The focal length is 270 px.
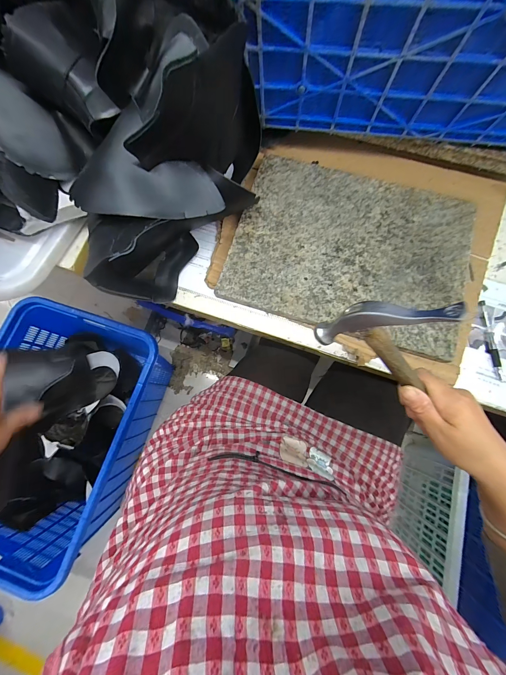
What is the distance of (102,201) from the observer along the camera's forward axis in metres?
0.375

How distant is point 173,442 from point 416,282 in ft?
1.613

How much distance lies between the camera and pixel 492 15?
0.296 m

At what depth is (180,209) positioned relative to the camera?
37.9 cm

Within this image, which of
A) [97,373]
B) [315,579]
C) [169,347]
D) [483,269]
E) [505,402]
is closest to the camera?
[315,579]

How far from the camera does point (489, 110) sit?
0.405 meters

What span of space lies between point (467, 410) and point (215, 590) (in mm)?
280

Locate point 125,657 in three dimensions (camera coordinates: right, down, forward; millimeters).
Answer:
(-69, 173, 145)

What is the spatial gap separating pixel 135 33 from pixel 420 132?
451 mm

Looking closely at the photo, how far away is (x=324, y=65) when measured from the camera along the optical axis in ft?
1.219

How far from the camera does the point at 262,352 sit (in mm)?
565

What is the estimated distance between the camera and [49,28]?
36.2cm

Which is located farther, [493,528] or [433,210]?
[433,210]

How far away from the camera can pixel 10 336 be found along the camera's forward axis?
87.5cm

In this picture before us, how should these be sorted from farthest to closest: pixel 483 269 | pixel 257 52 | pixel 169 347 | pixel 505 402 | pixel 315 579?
pixel 169 347 > pixel 483 269 > pixel 505 402 > pixel 257 52 > pixel 315 579

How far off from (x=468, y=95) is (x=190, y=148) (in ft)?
1.334

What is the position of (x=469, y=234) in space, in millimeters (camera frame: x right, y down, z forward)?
(376, -180, 465)

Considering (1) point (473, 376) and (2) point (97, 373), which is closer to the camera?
(1) point (473, 376)

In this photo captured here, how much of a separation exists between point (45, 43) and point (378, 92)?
0.467 m

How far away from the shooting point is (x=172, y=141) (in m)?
0.332

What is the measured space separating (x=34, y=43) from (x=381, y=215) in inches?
22.08

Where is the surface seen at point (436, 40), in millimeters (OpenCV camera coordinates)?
(223, -360, 325)

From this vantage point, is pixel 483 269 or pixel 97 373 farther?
pixel 97 373
